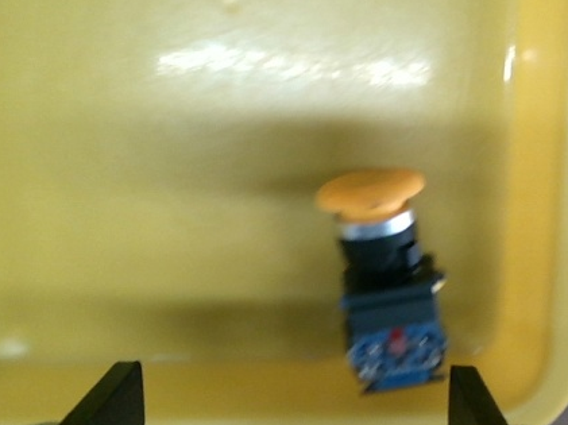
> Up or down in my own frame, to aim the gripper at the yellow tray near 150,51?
Up
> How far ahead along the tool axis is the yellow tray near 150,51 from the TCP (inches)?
1.9 in
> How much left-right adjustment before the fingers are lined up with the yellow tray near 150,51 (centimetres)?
Left by 5.9 cm
